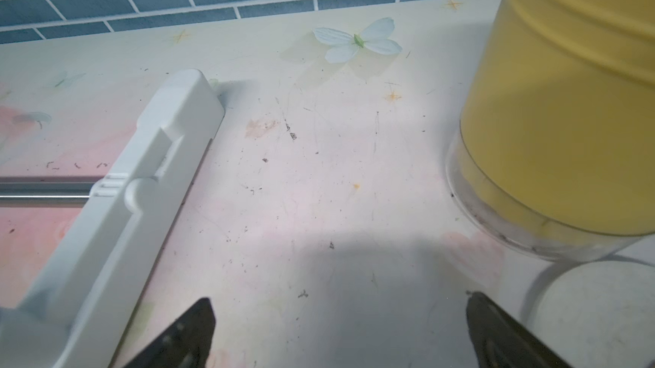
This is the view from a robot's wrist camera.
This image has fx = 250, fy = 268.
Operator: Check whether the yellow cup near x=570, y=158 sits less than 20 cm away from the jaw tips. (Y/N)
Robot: Y
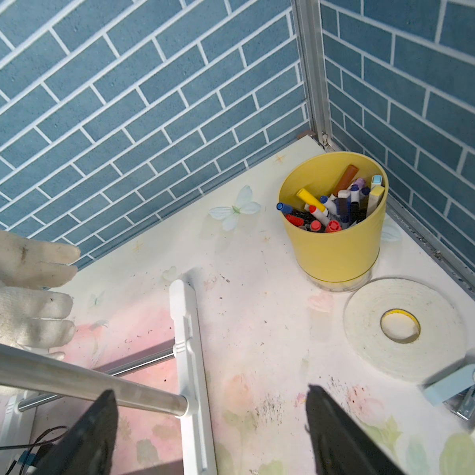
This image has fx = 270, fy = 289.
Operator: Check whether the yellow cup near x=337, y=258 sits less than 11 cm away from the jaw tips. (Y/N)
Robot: N
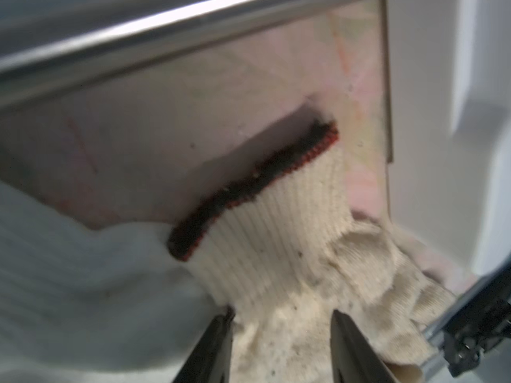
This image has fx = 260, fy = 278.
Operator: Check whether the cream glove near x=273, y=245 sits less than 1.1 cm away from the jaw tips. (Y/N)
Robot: N
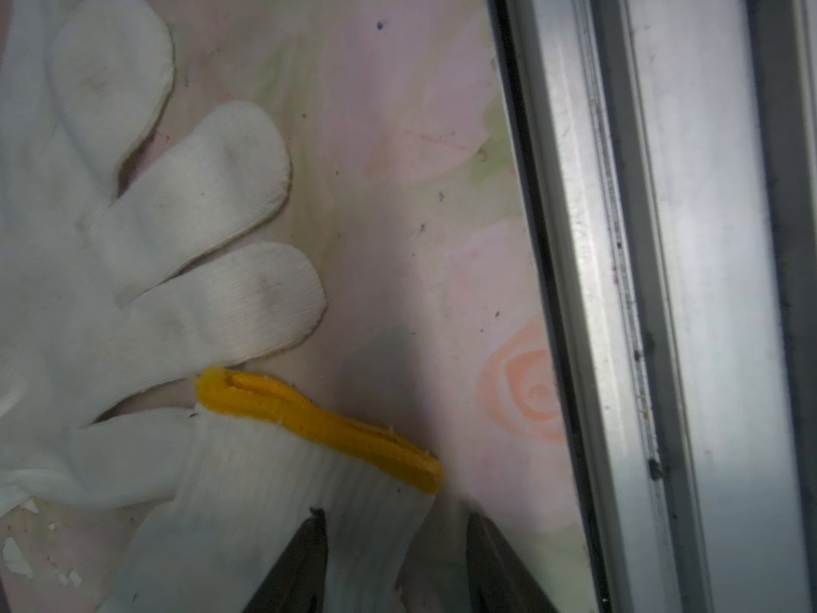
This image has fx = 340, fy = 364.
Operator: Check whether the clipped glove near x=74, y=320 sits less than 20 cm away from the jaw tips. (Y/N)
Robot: Y
